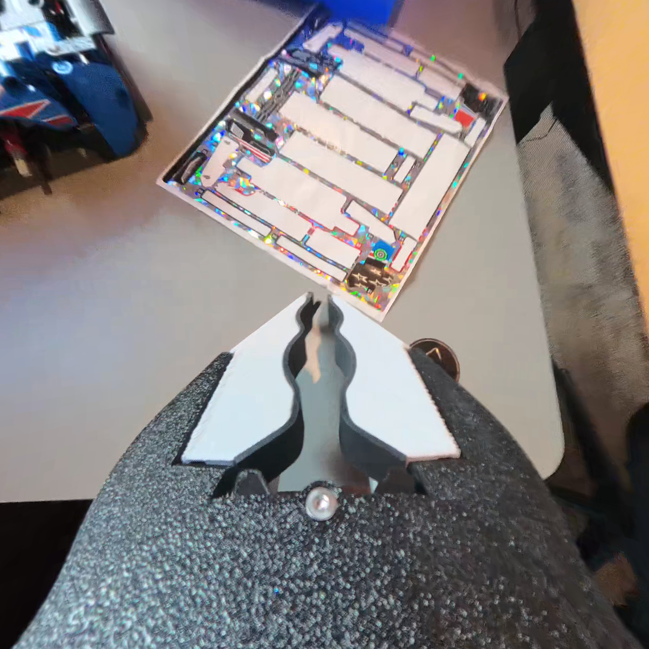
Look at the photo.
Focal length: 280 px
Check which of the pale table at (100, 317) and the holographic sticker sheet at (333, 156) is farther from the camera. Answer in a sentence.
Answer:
I think the holographic sticker sheet.
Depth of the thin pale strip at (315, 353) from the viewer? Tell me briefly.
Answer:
Somewhere near 159 mm.
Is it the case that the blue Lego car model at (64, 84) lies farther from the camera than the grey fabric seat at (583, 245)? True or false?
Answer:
False.
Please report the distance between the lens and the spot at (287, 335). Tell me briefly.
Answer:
About 103 mm.
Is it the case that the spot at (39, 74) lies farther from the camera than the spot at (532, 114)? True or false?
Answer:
False.
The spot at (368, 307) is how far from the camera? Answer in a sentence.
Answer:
It's 167 mm away.
